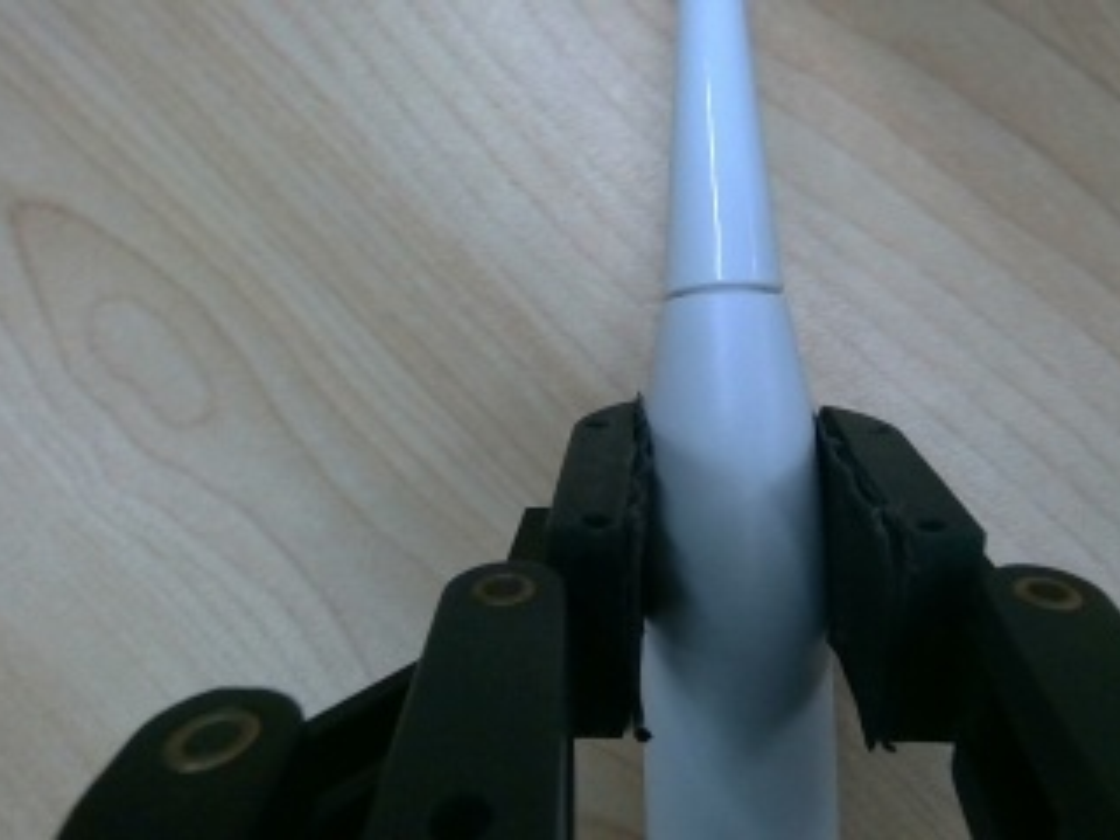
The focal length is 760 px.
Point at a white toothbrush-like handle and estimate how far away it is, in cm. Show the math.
Pixel: (733, 474)
Edges: (650, 423), (815, 418)
Apparent size = √((815 − 650)² + (423 − 418)²) = 165 px
Physical size ≈ 1.9 cm
Depth = focal length × physical size / apparent size = 760 × 1.9 / 165 = 8.8 cm
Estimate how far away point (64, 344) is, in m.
0.115
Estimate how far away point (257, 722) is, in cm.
5.6
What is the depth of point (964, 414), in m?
0.111
